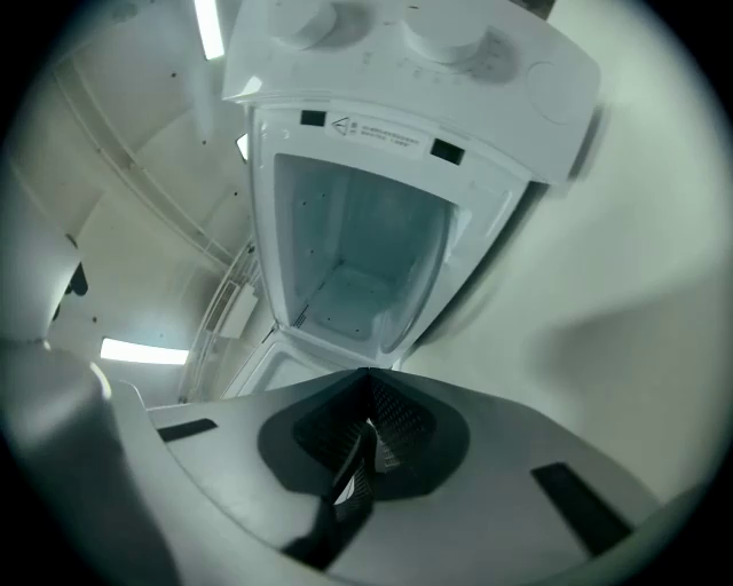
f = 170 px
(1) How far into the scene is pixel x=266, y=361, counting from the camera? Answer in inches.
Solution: The z-distance from the camera to pixel x=266, y=361 is 10 inches.
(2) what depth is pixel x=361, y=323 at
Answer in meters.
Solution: The camera sees pixel x=361, y=323 at a depth of 0.36 meters.
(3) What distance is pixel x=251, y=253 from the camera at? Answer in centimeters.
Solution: The depth of pixel x=251, y=253 is 259 centimeters.
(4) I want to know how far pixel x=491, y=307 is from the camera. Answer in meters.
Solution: Relative to the camera, pixel x=491, y=307 sits at a depth of 0.13 meters.
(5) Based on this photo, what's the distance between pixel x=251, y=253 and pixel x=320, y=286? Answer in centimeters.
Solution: The real-world distance between pixel x=251, y=253 and pixel x=320, y=286 is approximately 295 centimeters.
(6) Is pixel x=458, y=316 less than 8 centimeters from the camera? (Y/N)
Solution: N
